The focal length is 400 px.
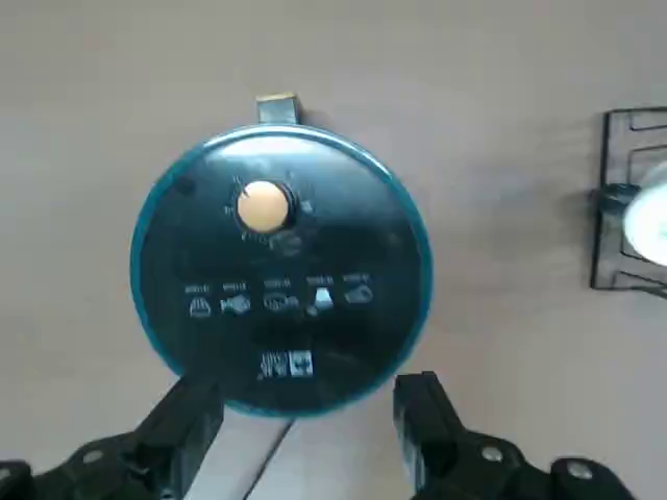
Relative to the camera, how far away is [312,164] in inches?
10.28

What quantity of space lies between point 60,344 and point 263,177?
1.636ft

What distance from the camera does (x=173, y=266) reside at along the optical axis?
276 millimetres

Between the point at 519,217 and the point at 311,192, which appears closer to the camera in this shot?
the point at 311,192

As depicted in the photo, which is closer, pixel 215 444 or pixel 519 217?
pixel 519 217

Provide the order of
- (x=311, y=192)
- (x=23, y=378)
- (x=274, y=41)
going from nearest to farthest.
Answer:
(x=311, y=192) < (x=274, y=41) < (x=23, y=378)

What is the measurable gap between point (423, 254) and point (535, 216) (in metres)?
0.321

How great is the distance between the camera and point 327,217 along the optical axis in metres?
0.266

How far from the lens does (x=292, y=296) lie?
27.6cm

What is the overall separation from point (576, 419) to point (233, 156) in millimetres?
592

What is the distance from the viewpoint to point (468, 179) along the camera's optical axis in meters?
0.513

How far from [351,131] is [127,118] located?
0.287 metres

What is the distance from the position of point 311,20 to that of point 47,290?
506 millimetres

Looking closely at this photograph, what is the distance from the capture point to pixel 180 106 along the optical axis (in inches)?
19.98

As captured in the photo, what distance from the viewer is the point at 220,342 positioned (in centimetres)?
28.3

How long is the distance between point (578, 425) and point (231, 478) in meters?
0.514

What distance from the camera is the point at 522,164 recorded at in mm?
507

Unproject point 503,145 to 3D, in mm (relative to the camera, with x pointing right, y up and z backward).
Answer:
(210, 137, -504)

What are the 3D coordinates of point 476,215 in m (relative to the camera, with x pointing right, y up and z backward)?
(0.181, 0.051, -0.521)

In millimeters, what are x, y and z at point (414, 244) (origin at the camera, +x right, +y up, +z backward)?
(52, 7, -269)

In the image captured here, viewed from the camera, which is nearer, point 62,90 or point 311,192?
point 311,192

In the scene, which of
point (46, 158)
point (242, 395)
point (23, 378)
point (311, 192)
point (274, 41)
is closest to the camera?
point (311, 192)

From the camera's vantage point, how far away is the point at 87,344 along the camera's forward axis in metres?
0.571
